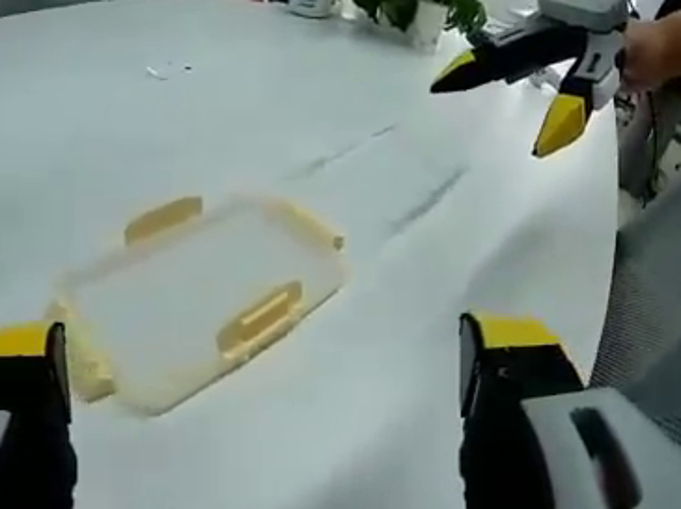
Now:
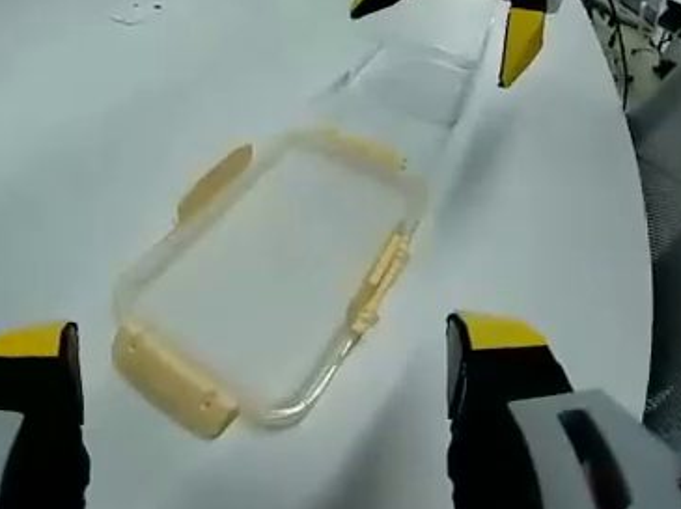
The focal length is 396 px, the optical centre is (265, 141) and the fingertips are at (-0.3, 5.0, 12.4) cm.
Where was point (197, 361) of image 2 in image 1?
[102, 347]
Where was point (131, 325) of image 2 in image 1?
[62, 304]
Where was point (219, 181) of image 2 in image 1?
[165, 220]
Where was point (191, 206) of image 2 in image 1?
[135, 232]
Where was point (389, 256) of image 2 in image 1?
[271, 307]
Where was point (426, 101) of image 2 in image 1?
[393, 195]
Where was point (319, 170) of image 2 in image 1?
[259, 232]
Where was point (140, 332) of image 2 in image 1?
[67, 312]
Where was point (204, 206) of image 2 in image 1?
[148, 235]
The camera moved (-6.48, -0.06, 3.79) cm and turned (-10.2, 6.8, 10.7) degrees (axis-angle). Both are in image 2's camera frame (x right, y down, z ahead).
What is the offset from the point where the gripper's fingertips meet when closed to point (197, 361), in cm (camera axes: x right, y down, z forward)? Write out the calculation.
Same point in image 1: (102, 347)
Lens distortion: too large to triangulate
Depth by eye ~ 15.7 cm
Right of the camera ~ -3.1 cm
Down from the camera ~ 10.0 cm
From the fingertips = (right, down, depth) - fingertips = (-3.1, 10.0, 15.7) - (-0.3, 5.0, 12.4) = (-2.8, 5.0, 3.3) cm
Is that point where the fingertips would close? no
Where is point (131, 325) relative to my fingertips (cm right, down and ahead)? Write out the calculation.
Same point in image 1: (62, 304)
Lens distortion: too large to triangulate
Depth by eye ~ 15.4 cm
Right of the camera ~ -5.9 cm
Down from the camera ~ 8.1 cm
From the fingertips = (right, down, depth) - fingertips = (-5.9, 8.1, 15.4) - (-0.3, 5.0, 12.4) = (-5.6, 3.1, 3.0) cm
Is that point where the fingertips would close? no
